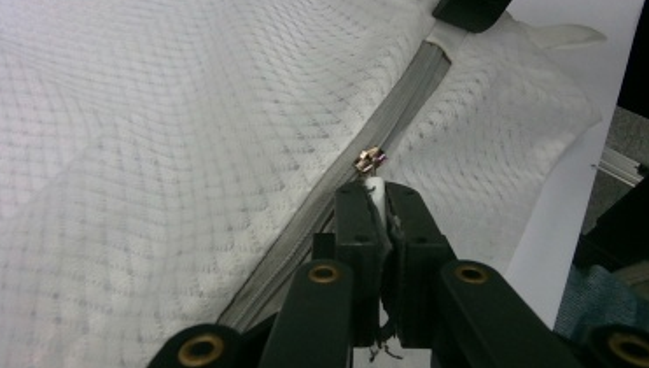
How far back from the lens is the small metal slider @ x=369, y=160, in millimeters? Roughly 148 millimeters.
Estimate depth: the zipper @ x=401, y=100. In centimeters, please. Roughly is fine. Roughly 16 centimeters.
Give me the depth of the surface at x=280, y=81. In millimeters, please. Roughly 184 millimeters.
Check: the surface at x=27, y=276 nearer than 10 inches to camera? Yes.
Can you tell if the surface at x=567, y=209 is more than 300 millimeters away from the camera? No.
